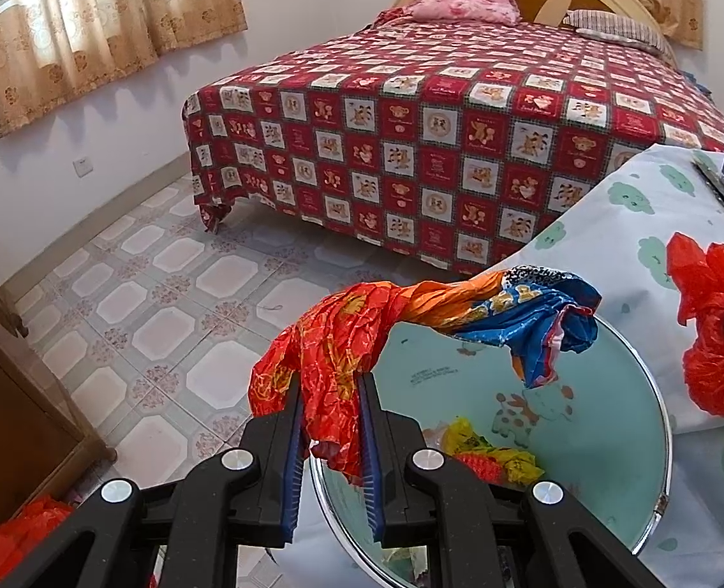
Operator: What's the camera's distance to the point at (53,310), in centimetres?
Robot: Roughly 124.4 cm from the viewpoint.
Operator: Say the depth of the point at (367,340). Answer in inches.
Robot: The depth is 4.7 in.
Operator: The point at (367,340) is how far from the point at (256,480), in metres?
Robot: approx 0.059 m
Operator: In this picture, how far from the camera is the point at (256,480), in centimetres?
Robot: It's 7.1 cm away.
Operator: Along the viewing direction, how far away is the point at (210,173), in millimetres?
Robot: 1238 mm, roughly.
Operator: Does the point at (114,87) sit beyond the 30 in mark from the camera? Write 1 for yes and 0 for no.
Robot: 1
